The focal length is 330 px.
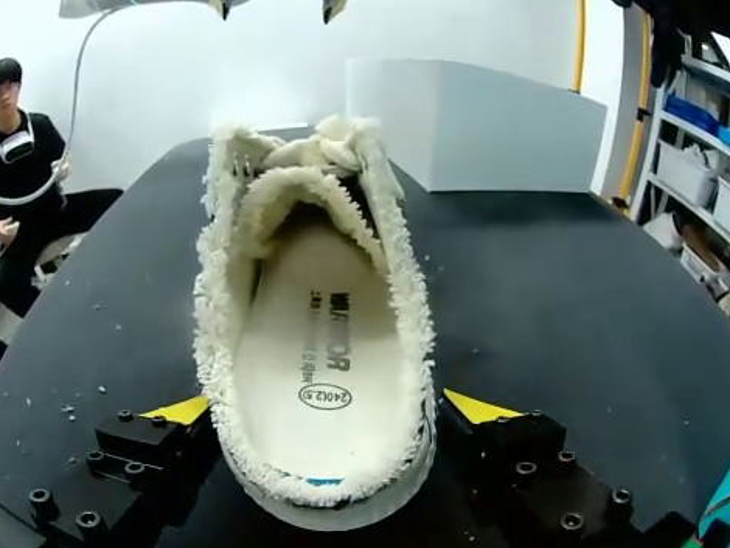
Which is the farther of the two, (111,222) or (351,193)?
(111,222)

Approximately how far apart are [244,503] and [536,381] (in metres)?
0.146

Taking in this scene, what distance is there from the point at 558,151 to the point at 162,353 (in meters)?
0.457

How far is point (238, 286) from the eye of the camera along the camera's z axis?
0.366ft

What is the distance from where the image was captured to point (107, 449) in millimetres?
57

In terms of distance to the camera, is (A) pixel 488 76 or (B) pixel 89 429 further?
(A) pixel 488 76

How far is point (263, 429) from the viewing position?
0.085 meters

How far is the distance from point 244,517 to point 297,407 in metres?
0.053

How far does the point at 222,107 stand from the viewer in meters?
1.145

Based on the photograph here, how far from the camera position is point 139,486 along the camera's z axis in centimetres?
4.9

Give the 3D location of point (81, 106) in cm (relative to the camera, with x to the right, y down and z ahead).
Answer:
(-122.1, -76.6, 89.1)

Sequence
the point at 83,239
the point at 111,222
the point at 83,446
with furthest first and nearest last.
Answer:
the point at 111,222 → the point at 83,239 → the point at 83,446

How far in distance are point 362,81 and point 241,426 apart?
53.6cm

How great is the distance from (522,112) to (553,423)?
1.127ft

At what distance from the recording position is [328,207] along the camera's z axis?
13.0 cm

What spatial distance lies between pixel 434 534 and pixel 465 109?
33.7 cm

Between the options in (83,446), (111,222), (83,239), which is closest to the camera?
(83,446)

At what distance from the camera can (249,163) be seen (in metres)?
0.124

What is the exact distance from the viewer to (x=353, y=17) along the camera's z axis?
104.4 centimetres

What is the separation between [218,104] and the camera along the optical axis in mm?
1130

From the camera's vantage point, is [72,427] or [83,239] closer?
[72,427]

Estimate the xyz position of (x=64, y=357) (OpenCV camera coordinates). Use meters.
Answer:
(-0.181, 0.051, 0.132)

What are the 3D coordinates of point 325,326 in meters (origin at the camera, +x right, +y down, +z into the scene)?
(-0.015, 0.020, 0.124)
